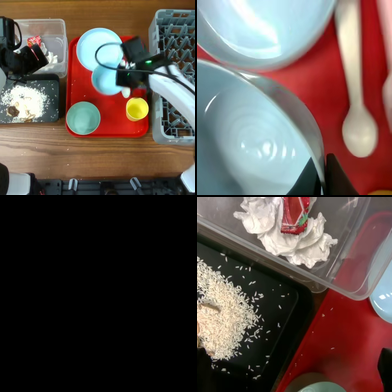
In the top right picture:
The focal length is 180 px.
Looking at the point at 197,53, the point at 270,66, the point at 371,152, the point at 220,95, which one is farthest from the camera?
the point at 197,53

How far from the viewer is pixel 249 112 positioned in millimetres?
147

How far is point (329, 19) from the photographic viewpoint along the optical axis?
6.65 inches

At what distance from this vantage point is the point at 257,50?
0.209m

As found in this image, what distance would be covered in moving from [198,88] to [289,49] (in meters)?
0.093

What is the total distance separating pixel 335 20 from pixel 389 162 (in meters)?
0.156

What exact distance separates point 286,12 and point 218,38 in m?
0.090

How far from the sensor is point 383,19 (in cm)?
15.0

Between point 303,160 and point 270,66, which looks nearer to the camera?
point 303,160

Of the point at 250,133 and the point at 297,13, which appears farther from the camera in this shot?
the point at 297,13

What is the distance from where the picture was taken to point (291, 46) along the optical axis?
18.9 centimetres

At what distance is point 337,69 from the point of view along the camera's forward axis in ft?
0.589

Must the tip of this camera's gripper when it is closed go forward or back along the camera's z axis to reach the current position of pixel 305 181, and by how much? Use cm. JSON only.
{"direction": "back", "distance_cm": 3.1}

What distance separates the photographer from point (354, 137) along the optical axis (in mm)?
177

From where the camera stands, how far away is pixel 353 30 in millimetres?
163

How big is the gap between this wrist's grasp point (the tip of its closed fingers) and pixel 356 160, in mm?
111

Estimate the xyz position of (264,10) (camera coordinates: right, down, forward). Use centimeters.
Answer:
(-3.1, -9.6, 19.9)

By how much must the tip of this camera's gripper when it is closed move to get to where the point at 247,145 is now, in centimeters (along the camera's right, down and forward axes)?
(-5.4, 0.6, 6.1)

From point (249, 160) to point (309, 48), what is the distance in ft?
0.401

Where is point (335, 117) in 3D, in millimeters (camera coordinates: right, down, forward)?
(45, 22, 188)

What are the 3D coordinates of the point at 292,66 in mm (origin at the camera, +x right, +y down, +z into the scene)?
(-2, -34, 200)

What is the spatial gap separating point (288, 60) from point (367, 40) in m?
0.085

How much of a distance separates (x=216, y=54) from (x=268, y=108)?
12.0cm

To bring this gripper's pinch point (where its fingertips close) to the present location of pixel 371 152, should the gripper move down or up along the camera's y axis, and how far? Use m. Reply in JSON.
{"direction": "down", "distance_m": 0.024}

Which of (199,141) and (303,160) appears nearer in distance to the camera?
(303,160)

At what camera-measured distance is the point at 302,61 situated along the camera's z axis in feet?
0.637

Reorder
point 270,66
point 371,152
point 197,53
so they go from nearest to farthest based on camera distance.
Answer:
point 371,152 → point 270,66 → point 197,53
